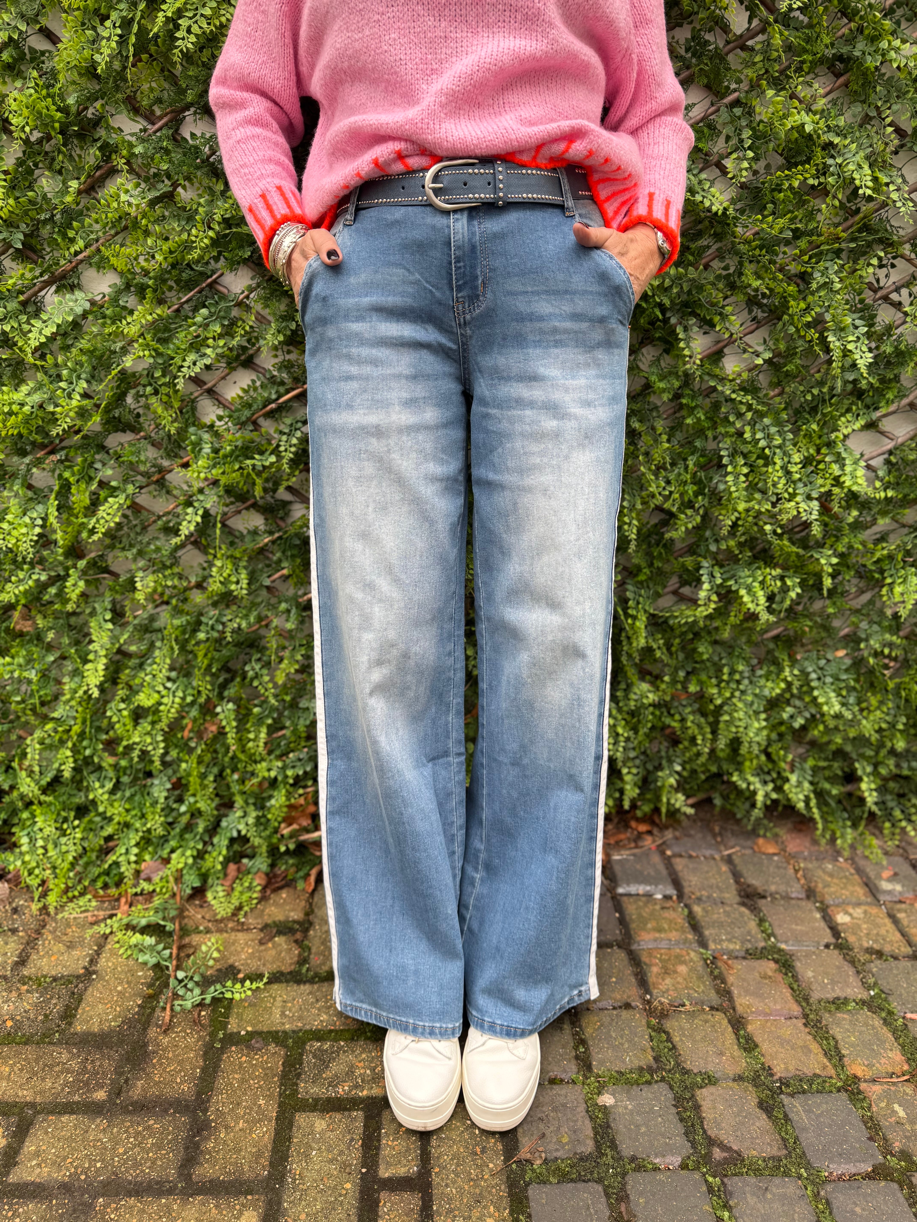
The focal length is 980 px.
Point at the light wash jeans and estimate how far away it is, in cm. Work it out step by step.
Position in the image: (398, 605)
Opposite edges: (459, 1033), (465, 214)
Size in the image = sqrt((465 - 459)^2 + (1033 - 214)^2) = 819 px
True size: about 103.3 cm
Distance = focal length * true size / size in the image = 980 * 103.3 / 819 = 123.6 cm
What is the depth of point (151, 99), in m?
1.40
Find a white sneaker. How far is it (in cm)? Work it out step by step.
Position in the image: (422, 1079)
Opposite edges: (413, 1035), (430, 1128)
Size in the image = sqrt((430 - 413)^2 + (1128 - 1035)^2) = 95 px
True size: about 12.4 cm
Distance = focal length * true size / size in the image = 980 * 12.4 / 95 = 127.9 cm
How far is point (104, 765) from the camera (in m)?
1.69
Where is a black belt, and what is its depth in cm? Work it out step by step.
Position in the image: (472, 186)
Opposite edges: (345, 196), (587, 183)
Size in the image = sqrt((587 - 345)^2 + (196 - 183)^2) = 242 px
True size: about 28.6 cm
Distance = focal length * true size / size in the image = 980 * 28.6 / 242 = 115.8 cm
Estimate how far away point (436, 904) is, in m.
1.29
